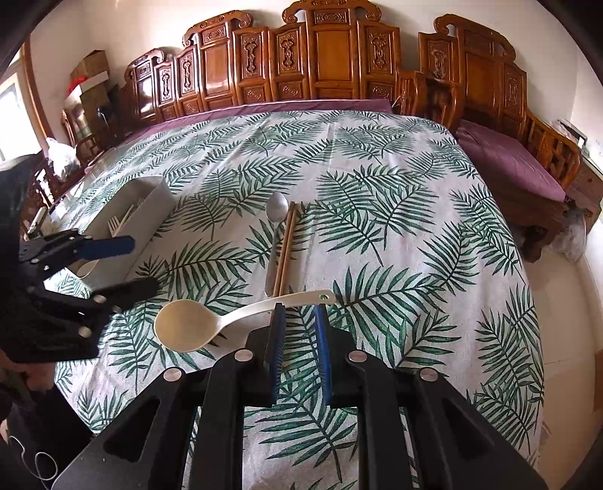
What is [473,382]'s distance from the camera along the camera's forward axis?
141mm

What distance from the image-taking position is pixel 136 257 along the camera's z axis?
273 millimetres

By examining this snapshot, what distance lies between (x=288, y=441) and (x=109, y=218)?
0.42 meters

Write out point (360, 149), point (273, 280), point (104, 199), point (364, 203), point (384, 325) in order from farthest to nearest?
1. point (104, 199)
2. point (360, 149)
3. point (364, 203)
4. point (273, 280)
5. point (384, 325)

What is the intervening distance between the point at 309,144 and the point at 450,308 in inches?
14.82

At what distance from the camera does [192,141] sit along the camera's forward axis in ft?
1.75

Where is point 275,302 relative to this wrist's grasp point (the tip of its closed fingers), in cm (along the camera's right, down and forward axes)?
(-2.2, 0.4, 6.3)

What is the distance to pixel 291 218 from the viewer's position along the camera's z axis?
285 millimetres

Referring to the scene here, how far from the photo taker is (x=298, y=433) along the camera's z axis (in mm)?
141

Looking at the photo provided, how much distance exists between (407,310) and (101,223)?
466mm

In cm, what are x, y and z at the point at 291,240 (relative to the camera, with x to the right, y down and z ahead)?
(-1.0, -1.6, 26.1)

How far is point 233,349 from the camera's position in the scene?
192mm

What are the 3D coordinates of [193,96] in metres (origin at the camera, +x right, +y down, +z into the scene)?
(-0.703, -1.041, 1.151)

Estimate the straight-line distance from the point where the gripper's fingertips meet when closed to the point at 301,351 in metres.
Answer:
0.07

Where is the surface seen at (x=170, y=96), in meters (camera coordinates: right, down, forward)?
(-0.911, -1.114, 1.166)

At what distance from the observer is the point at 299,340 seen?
193mm

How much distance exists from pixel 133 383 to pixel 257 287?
17.8 cm

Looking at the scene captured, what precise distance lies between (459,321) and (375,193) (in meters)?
0.20

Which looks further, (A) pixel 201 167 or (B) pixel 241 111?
(B) pixel 241 111

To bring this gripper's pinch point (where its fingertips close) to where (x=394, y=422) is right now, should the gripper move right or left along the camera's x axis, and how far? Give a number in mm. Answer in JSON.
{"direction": "right", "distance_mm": 25}

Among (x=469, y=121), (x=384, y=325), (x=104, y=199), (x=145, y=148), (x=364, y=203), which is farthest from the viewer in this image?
(x=469, y=121)

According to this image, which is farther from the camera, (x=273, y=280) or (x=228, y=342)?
(x=273, y=280)

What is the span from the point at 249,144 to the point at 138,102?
173.3 centimetres

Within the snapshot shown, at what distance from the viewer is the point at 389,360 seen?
0.17m

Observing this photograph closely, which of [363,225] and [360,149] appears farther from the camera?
[360,149]

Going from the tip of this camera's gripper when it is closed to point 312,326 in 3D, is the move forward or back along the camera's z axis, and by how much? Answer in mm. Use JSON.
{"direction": "forward", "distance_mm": 71}

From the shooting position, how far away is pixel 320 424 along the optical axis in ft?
0.48
